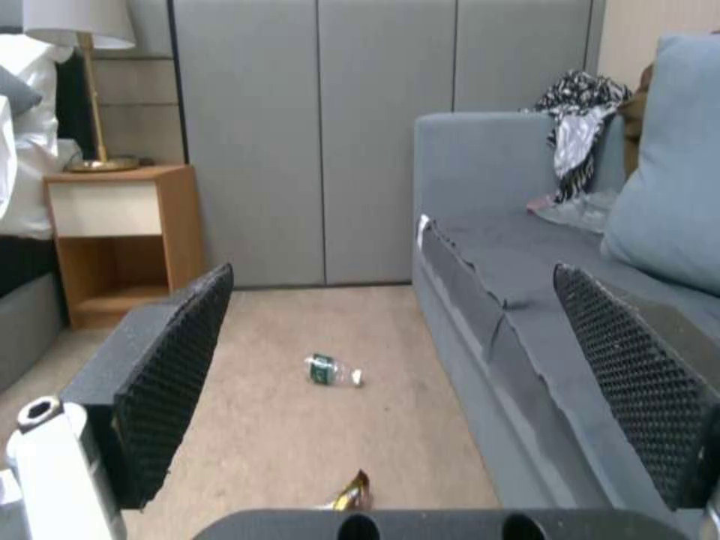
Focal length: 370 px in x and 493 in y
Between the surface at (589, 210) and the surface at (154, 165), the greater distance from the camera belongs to the surface at (154, 165).
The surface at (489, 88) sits 142 centimeters from the camera.
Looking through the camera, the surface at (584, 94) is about 130 centimeters away.
